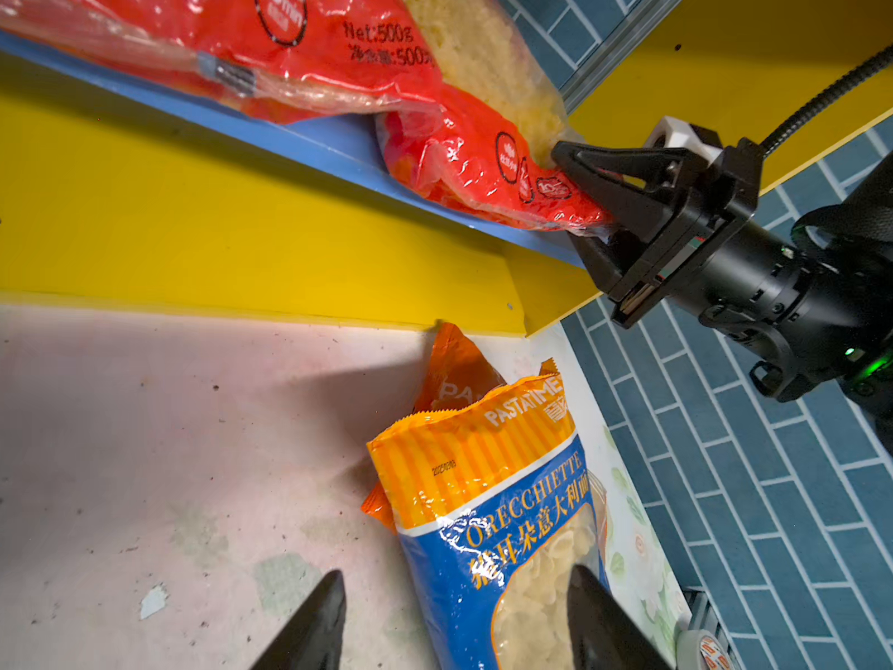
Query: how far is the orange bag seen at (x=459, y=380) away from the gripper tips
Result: 22.7 cm.
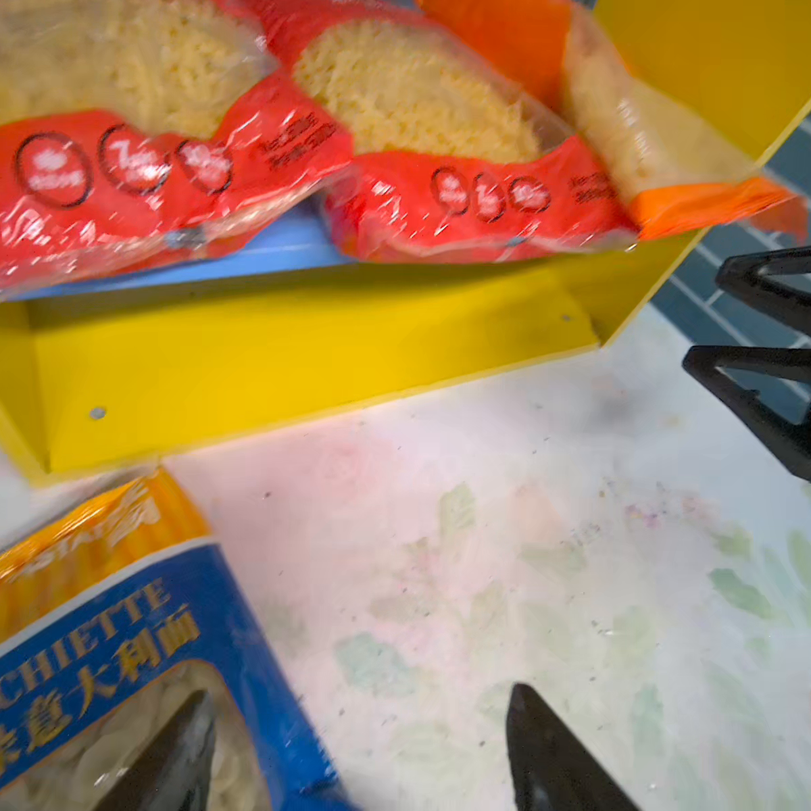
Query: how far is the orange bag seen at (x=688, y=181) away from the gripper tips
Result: 28.5 cm.
